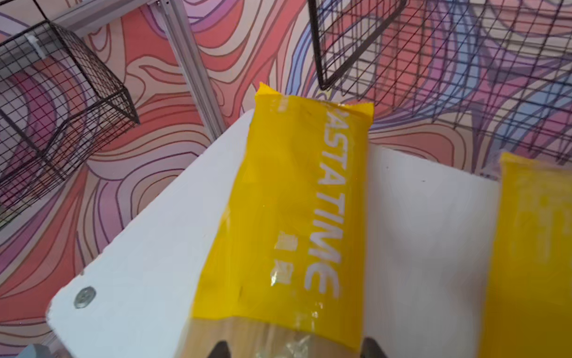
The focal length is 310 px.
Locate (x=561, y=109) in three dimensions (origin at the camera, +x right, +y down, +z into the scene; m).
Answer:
(0.278, -0.066, 0.312)

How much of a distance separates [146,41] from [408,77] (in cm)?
45.8

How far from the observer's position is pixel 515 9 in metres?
0.286

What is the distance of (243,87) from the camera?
24.27 inches

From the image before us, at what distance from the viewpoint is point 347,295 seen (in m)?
0.136

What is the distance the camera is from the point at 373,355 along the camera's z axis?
83 mm

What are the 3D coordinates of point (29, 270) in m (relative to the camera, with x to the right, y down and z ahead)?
(-0.444, 0.148, 0.549)

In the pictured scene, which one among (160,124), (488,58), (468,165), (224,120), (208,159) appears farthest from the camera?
(224,120)

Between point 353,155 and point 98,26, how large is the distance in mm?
493

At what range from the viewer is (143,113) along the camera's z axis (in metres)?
0.613

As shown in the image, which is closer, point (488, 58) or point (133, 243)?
point (133, 243)

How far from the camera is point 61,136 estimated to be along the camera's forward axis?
50.4cm

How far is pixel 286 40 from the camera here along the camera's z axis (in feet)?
1.580

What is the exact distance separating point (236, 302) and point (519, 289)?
11.2cm

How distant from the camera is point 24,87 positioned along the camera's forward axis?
17.44 inches

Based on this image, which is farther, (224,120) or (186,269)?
(224,120)

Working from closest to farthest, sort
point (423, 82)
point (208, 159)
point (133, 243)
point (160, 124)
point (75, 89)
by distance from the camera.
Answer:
point (133, 243), point (208, 159), point (423, 82), point (75, 89), point (160, 124)

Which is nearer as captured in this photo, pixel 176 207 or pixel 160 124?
pixel 176 207

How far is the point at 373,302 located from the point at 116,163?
587 mm

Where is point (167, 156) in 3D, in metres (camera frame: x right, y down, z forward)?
(-0.257, -0.046, 0.682)

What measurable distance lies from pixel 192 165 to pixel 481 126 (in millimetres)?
337

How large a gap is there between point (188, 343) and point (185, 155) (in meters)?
0.628

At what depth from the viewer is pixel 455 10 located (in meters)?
0.316
